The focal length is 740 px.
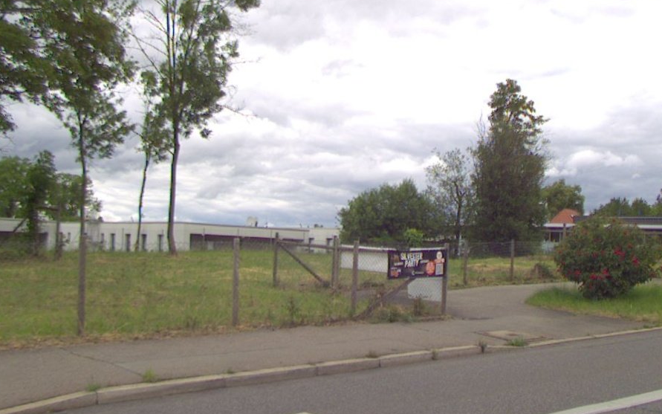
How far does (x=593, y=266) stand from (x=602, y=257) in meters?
0.33

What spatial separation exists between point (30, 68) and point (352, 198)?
3434 centimetres

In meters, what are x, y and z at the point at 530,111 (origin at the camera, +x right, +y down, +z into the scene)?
(17.18, -7.92, 63.18)

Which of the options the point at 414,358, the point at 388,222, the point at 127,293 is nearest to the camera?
the point at 414,358

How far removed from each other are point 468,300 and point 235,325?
24.5 feet

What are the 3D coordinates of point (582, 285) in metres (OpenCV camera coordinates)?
(5.84, 1.75, 16.84)

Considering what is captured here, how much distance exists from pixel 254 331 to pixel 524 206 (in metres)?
50.0

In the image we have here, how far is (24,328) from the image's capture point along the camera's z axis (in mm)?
9430

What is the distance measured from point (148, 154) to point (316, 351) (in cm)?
3256

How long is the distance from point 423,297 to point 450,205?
47897mm

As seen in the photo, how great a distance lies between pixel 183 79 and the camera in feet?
106

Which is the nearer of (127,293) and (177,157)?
(127,293)

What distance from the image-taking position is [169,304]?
13047mm

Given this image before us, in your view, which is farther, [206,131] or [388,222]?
[388,222]

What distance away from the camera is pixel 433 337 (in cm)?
1062

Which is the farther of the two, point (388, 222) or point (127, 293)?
point (388, 222)

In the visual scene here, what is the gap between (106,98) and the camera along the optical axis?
123ft

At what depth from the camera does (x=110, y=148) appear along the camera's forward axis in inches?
1522

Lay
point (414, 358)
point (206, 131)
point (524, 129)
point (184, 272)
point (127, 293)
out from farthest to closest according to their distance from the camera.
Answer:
point (524, 129) > point (206, 131) > point (184, 272) > point (127, 293) > point (414, 358)

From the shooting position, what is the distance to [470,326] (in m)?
12.2

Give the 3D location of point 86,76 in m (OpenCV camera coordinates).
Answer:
(-9.67, -4.98, 29.81)

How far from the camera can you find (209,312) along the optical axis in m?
11.3

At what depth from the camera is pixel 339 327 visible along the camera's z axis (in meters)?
11.4
